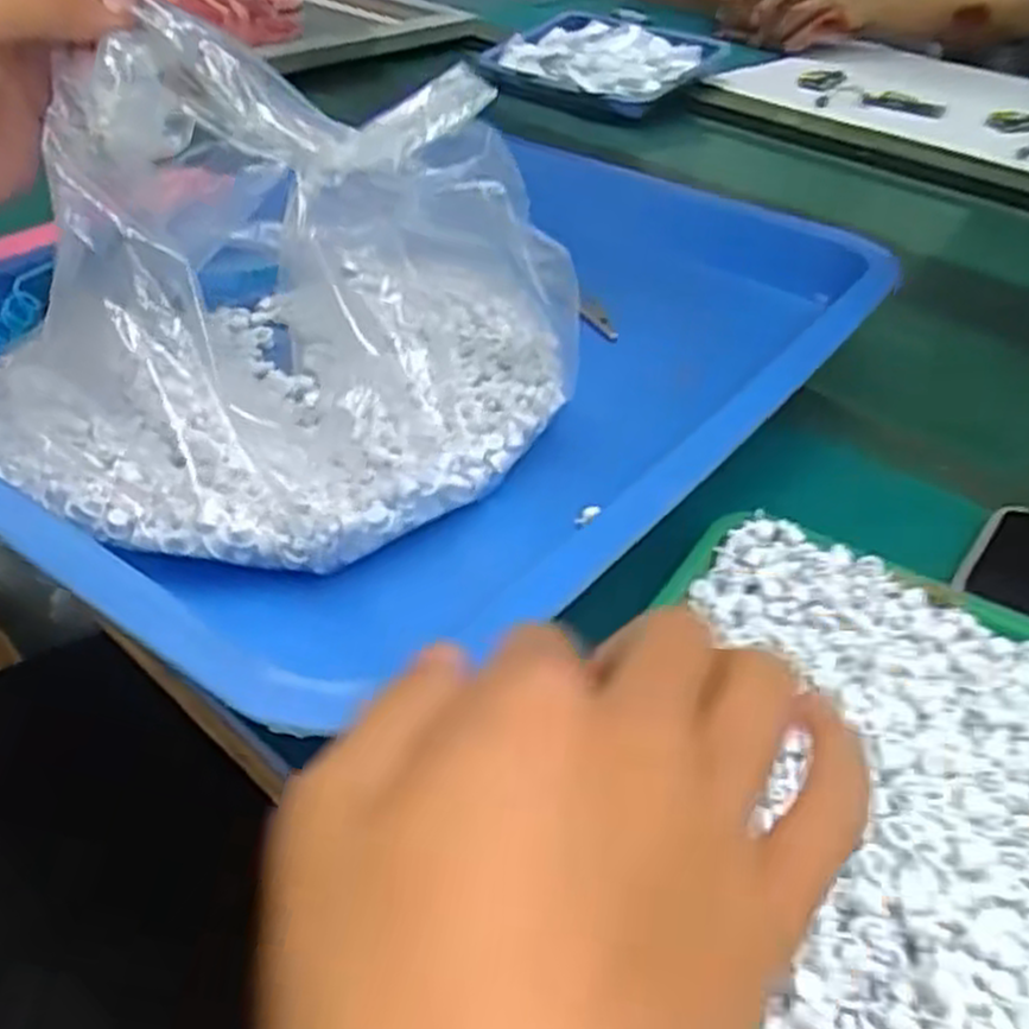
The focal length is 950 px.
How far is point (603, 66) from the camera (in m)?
0.969
